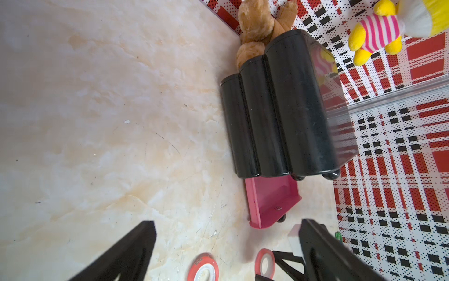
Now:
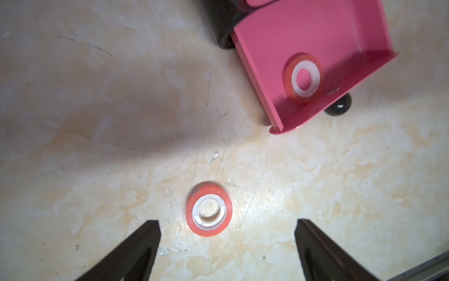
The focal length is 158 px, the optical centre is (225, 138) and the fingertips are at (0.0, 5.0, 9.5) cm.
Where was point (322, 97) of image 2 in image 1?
[272, 209]
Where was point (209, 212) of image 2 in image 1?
[201, 280]
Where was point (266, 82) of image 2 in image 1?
[257, 198]
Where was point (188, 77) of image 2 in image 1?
[213, 177]
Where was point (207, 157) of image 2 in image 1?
[210, 233]
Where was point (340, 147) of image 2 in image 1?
[274, 240]
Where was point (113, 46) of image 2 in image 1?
[182, 148]
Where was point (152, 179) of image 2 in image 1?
[173, 245]
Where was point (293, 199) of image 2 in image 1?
[249, 276]
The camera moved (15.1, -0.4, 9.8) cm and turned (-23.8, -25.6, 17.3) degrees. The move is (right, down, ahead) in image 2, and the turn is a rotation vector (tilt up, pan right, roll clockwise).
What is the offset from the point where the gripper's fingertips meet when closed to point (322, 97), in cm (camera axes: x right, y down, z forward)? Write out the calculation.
In image 1: (272, 209)
Lens distortion: small
Corrected for the turn = (272, 209) rotated by (23.8, 25.6, -17.3) degrees = (374, 116)
Disparity in x = 374 - 322 = 52 px
Pixels from centre = 374 - 225 = 149 px
Depth = (focal length · move right - pixels from centre · move ahead) / disparity = (158 · 15.1 - 149 · 9.8) / 52 = (2385.8 - 1460.2) / 52 = 925.6 / 52 = 17.8 cm
Right of the camera ≈ 10.9 cm
Down from the camera ≈ -4.4 cm
From the fingertips = (right, down, depth) - fingertips = (10.9, -4.4, 17.8) - (0.0, 5.0, 9.5) = (10.9, -9.4, 8.3) cm
Would the fingertips close on that exact spot? no
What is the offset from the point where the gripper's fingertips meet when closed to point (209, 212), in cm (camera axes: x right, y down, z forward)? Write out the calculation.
In image 1: (201, 280)
Lens distortion: small
Corrected for the turn = (201, 280) rotated by (23.8, 25.6, -17.3) degrees = (299, 187)
Disparity in x = 299 - 209 = 90 px
Pixels from centre = 299 - 225 = 74 px
Depth = (focal length · move right - pixels from centre · move ahead) / disparity = (158 · 15.1 - 74 · 9.8) / 90 = (2385.8 - 725.2) / 90 = 1660.6 / 90 = 18.5 cm
Right of the camera ≈ -1.9 cm
Down from the camera ≈ 8.1 cm
From the fingertips = (right, down, depth) - fingertips = (-1.9, 8.1, 18.5) - (0.0, 5.0, 9.5) = (-1.9, 3.1, 9.0) cm
Would the fingertips close on that exact spot? no
